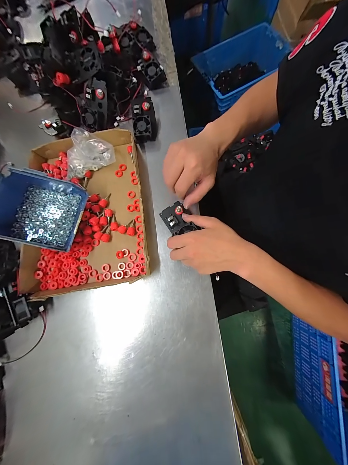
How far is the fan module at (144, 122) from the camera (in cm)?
36.0
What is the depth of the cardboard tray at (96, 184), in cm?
32.4
